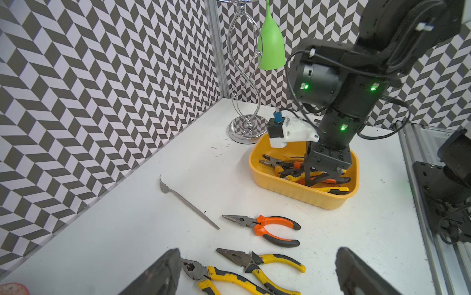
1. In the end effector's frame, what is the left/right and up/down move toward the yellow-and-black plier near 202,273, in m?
0.083 meters to the left; 0.203 meters down
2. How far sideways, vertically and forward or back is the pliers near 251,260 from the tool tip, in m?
0.001 meters to the right; 0.196 meters down; 0.123 meters forward
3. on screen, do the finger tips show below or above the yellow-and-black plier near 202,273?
above
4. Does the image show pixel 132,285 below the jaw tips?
yes
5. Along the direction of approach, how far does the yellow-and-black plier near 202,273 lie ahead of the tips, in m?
about 0.105 meters
